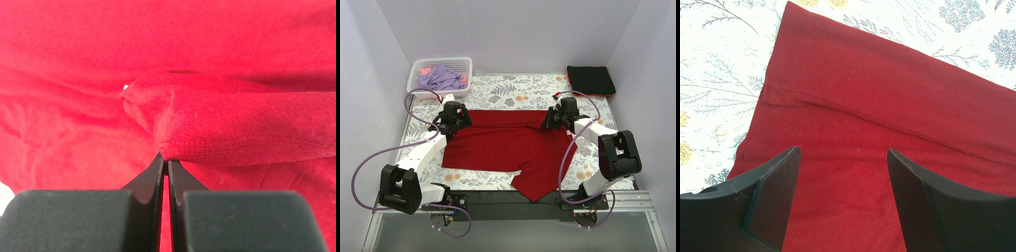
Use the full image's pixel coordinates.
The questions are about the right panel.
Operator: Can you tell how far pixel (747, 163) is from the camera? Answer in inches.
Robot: Roughly 9.4 inches.
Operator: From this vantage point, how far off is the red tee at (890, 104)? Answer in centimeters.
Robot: Roughly 26.3 centimeters.
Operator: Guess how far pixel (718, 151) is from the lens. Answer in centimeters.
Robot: Roughly 23.5 centimeters.
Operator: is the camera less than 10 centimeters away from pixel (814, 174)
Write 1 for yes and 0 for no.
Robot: 0
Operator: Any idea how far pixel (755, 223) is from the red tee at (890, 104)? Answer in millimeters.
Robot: Roughly 217 millimeters.
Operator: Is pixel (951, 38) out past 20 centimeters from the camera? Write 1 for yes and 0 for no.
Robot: 1
